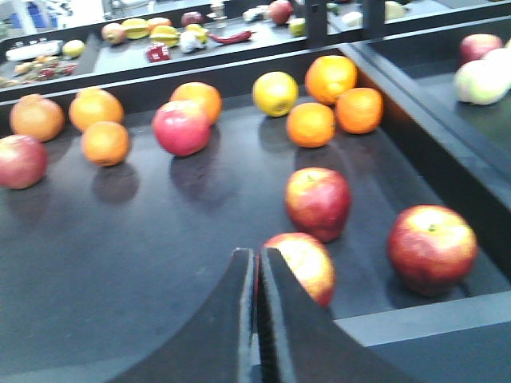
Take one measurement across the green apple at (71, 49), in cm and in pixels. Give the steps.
Real size ≈ 7.6 cm
Edges: (66, 55), (80, 41)
Size in the image = √((80 - 66)² + (55 - 41)²) = 20 px
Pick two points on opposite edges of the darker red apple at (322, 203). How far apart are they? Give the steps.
Real size ≈ 7.4 cm
Edges: (285, 195), (348, 210)
Size in the image = √((348 - 285)² + (210 - 195)²) = 65 px
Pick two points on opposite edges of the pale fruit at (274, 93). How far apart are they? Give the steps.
Real size ≈ 8.5 cm
Edges: (259, 108), (292, 76)
Size in the image = √((292 - 259)² + (108 - 76)²) = 46 px
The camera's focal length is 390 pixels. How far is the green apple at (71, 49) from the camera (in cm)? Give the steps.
Distance from the camera = focal length · real size / size in the image = 390 · 7.6 / 20 = 148.2 cm
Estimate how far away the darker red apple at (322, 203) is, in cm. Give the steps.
Distance from the camera = focal length · real size / size in the image = 390 · 7.4 / 65 = 44.4 cm
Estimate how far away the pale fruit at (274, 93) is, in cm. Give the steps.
Distance from the camera = focal length · real size / size in the image = 390 · 8.5 / 46 = 72.1 cm
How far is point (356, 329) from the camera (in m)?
0.286
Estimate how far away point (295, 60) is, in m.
0.842
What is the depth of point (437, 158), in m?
0.510
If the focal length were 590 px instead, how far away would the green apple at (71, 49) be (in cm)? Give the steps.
Distance from the camera = focal length · real size / size in the image = 590 · 7.6 / 20 = 224.2 cm
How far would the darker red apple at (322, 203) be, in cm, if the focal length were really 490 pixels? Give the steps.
Distance from the camera = focal length · real size / size in the image = 490 · 7.4 / 65 = 55.8 cm
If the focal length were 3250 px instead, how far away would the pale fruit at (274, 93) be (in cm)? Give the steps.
Distance from the camera = focal length · real size / size in the image = 3250 · 8.5 / 46 = 600.5 cm
